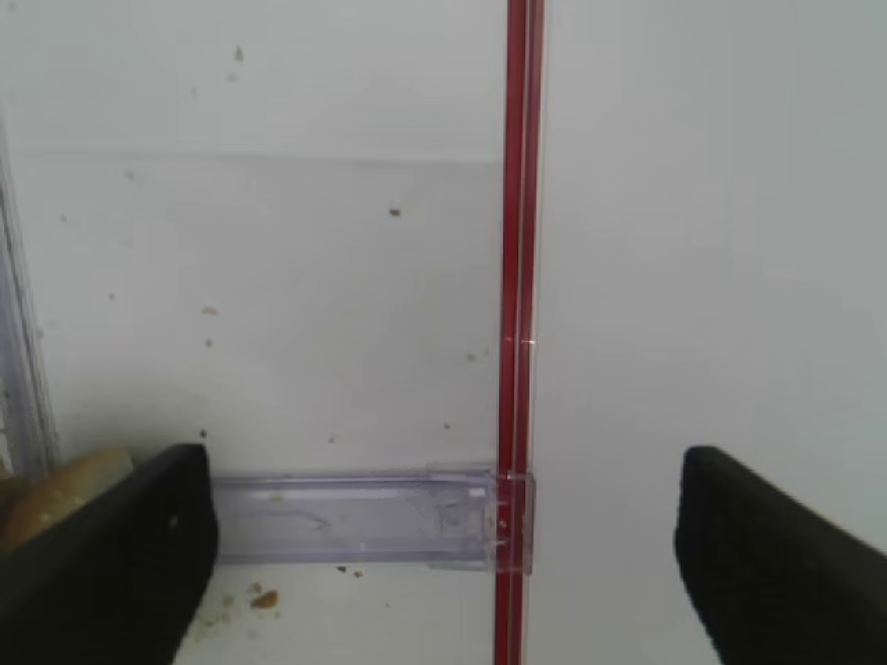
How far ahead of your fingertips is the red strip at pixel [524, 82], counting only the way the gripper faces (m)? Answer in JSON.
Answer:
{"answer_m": 0.116}
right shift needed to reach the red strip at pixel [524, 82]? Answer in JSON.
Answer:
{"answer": true}
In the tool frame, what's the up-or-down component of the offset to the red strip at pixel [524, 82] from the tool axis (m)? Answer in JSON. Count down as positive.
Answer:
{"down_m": -0.063}
